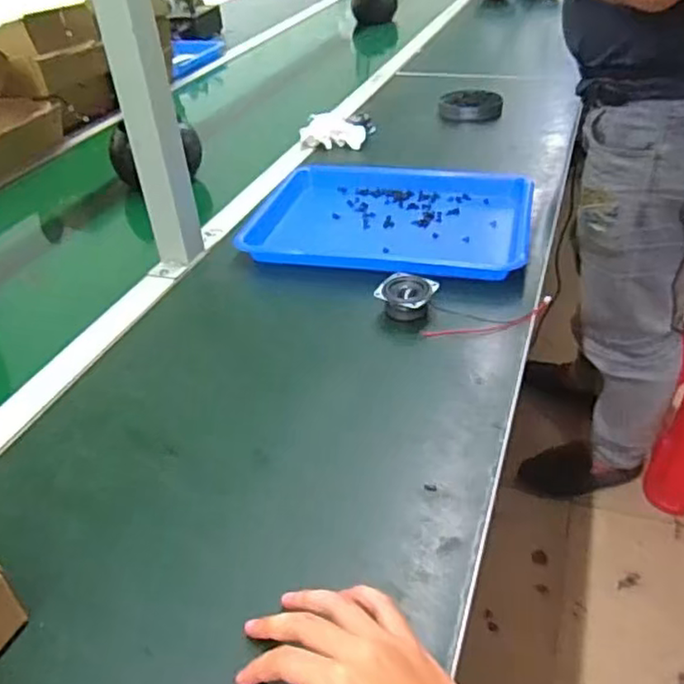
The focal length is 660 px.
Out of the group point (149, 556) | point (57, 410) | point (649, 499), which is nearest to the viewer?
point (149, 556)

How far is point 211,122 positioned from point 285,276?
1.068 metres

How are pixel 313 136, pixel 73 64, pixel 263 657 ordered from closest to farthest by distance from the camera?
pixel 263 657, pixel 313 136, pixel 73 64

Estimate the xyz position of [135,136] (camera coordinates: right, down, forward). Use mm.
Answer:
(-220, -219, 706)

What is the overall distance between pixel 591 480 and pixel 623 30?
2.967ft

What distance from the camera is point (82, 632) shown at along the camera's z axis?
42.6 centimetres

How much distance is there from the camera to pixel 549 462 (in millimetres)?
1438

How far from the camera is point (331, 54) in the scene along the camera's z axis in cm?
245.2

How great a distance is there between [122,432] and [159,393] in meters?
0.052

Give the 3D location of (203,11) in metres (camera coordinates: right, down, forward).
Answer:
(-0.389, -0.927, 1.857)

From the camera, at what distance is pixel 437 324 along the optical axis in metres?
0.661

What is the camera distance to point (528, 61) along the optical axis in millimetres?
2105

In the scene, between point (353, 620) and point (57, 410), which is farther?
point (57, 410)

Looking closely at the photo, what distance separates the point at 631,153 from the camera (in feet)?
2.998

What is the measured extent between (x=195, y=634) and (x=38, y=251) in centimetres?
96.5

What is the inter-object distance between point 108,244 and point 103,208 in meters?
0.074

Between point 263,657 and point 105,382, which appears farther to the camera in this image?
point 105,382

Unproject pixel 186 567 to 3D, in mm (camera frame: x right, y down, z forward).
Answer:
(-110, 159, 466)

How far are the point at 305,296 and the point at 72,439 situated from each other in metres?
0.280

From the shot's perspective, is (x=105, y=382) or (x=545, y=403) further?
(x=545, y=403)

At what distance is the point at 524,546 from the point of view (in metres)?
1.322

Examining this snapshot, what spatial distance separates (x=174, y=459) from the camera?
0.543 m

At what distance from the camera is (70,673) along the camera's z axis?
1.321ft
